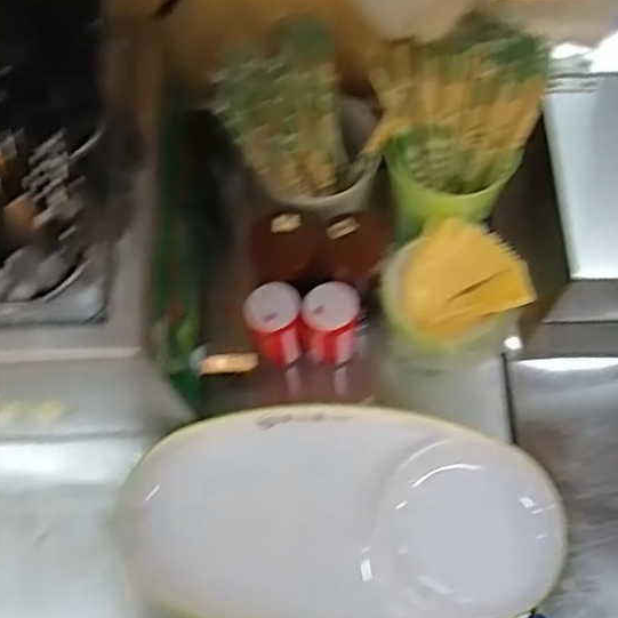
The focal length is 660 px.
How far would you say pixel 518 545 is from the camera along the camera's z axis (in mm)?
549

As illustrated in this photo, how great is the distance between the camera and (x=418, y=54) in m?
0.568

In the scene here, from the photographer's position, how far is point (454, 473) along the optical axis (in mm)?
573

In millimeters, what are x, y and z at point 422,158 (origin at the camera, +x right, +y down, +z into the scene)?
(107, -143, 629)

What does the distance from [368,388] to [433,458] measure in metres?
0.182

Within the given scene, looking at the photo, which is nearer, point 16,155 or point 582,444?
point 16,155

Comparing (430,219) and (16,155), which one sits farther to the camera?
(430,219)

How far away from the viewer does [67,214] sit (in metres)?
0.413

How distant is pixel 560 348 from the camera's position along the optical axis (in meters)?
0.762

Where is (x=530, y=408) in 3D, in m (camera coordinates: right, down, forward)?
(0.214, 0.096, 0.633)

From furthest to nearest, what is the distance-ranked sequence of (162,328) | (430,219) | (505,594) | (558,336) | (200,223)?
(558,336), (200,223), (430,219), (505,594), (162,328)

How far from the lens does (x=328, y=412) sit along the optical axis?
602 mm

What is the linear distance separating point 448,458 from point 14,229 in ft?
1.282

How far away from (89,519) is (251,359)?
22.6 cm

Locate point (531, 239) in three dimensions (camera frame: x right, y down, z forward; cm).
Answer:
(24.3, -7.6, 71.9)

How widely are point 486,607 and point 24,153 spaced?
0.482 m

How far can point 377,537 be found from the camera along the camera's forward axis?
1.829 feet

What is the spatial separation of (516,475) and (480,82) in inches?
13.06

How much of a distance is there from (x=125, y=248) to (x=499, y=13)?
333 mm

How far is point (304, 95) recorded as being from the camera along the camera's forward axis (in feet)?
1.689

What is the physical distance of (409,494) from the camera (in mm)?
568

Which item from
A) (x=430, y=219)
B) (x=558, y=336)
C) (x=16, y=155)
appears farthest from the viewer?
(x=558, y=336)
